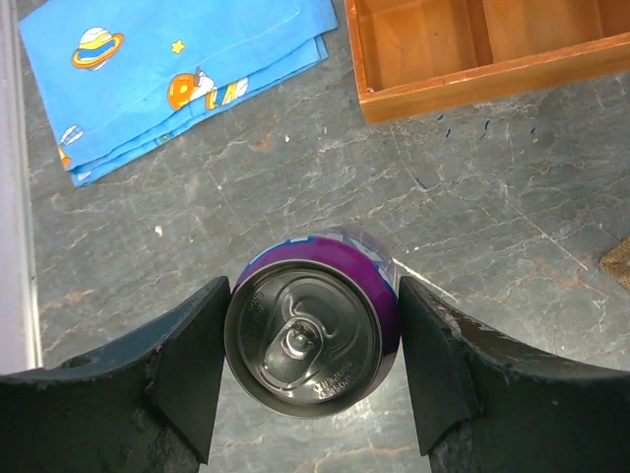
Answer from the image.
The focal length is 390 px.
Prompt: How wide is the can where the fingers would close on it (cm)? Roughly is fine. Tell me briefly.
Response: The span of the can from edge to edge is 6cm.

